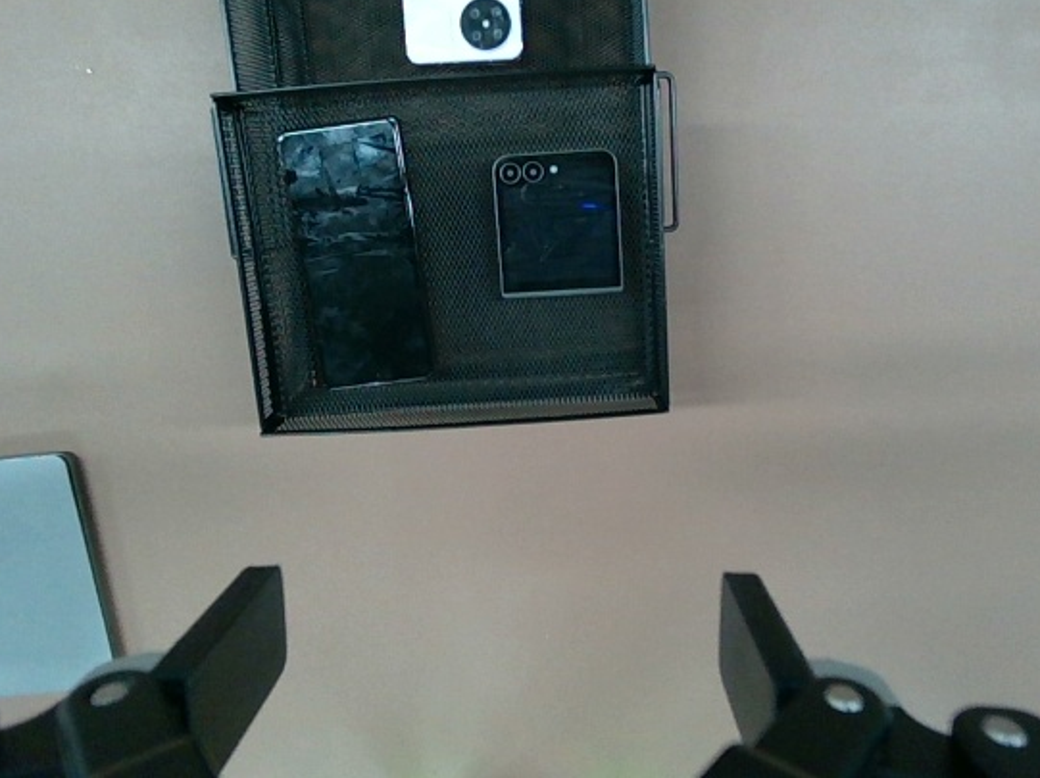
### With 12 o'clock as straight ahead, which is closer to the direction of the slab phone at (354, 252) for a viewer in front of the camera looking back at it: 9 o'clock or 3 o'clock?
3 o'clock

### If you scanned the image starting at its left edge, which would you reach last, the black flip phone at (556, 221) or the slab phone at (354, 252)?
the black flip phone

